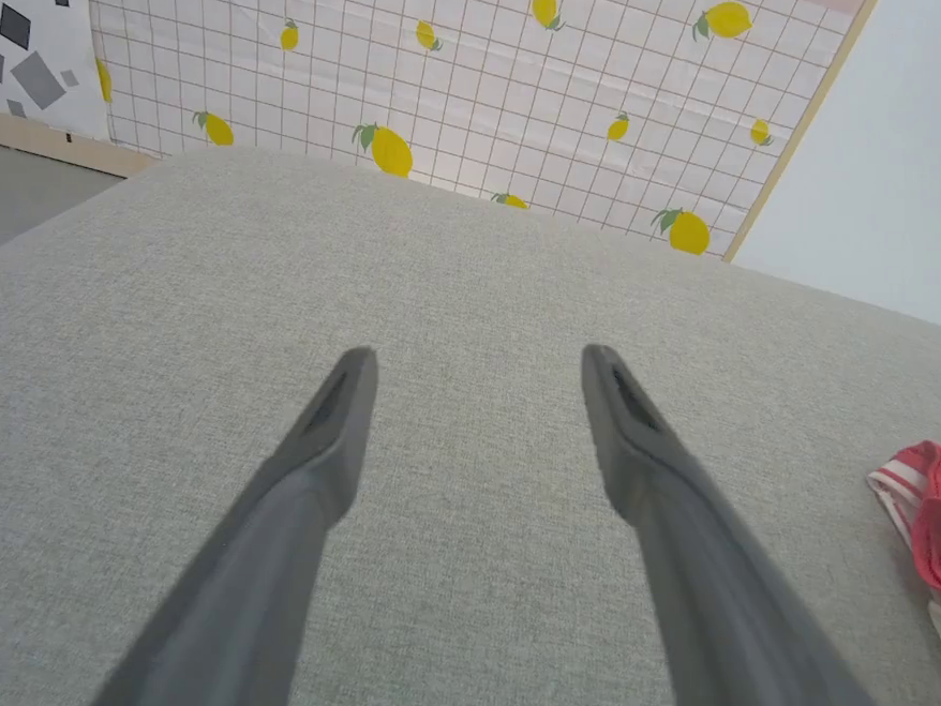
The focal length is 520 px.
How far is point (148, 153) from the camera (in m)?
1.030
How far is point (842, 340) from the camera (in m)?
0.404
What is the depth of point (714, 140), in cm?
89.7
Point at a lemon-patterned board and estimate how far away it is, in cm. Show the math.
Pixel: (585, 94)
Endpoints: (111, 107), (808, 107)
Size in pixels = 808 - 111 = 697 px
Physical size ~ 125.3 cm
Depth = focal length * physical size / size in pixels = 520 * 125.3 / 697 = 93.5 cm
